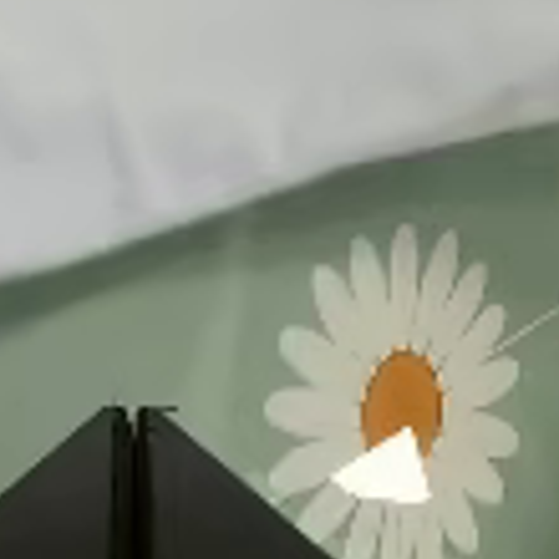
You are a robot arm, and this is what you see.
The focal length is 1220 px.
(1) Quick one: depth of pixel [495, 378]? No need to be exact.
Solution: Looks like 45 cm.
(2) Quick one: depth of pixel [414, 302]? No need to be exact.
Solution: Looks like 42 cm.
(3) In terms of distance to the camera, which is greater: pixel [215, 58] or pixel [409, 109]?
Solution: That's pixel [409, 109].
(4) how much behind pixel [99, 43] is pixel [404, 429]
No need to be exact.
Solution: Estimated 9 cm.
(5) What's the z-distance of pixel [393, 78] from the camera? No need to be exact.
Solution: It's about 41 cm away.
